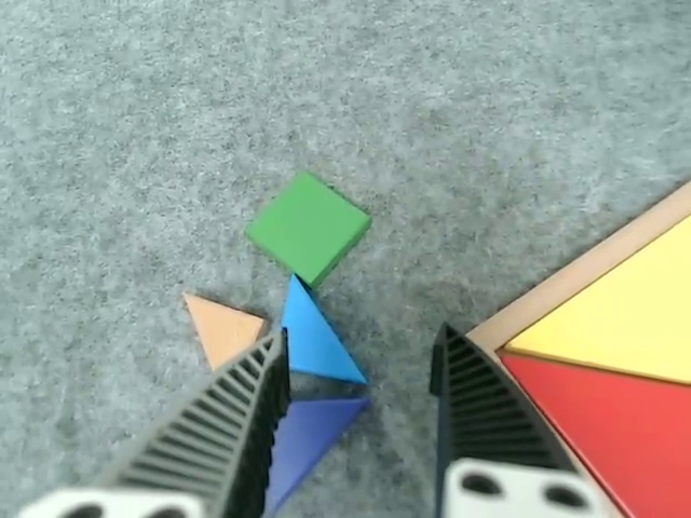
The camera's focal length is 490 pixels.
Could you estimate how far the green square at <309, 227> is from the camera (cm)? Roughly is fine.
About 17 cm
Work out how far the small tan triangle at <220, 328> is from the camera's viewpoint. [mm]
About 162 mm
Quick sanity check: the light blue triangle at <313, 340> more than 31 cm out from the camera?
No
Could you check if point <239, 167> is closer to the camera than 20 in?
Yes
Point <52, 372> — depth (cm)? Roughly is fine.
About 17 cm
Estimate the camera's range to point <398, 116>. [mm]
About 192 mm
